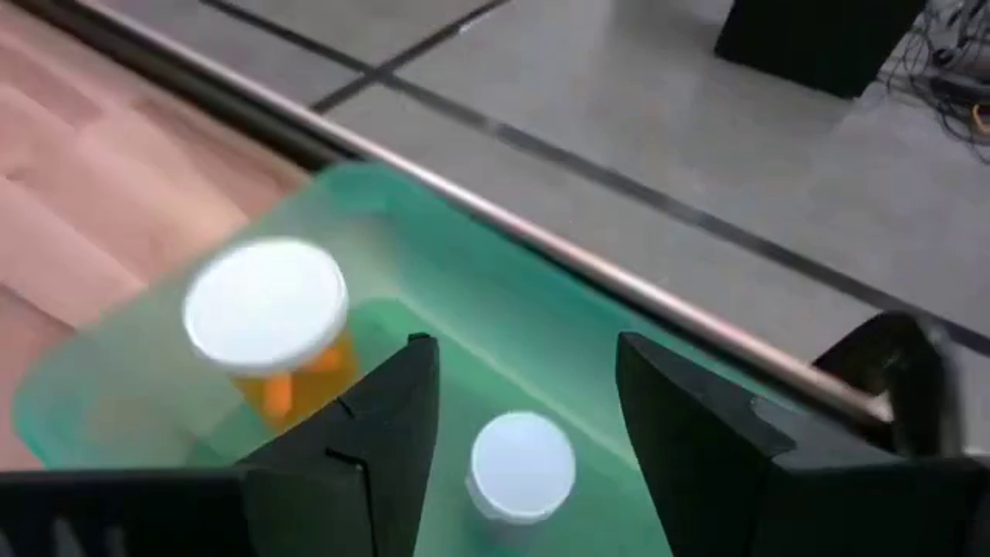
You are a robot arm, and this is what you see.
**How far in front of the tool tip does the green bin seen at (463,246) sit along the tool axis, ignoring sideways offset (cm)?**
8.0

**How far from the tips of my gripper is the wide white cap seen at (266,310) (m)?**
0.080

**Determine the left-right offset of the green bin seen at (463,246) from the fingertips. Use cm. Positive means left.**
2.1

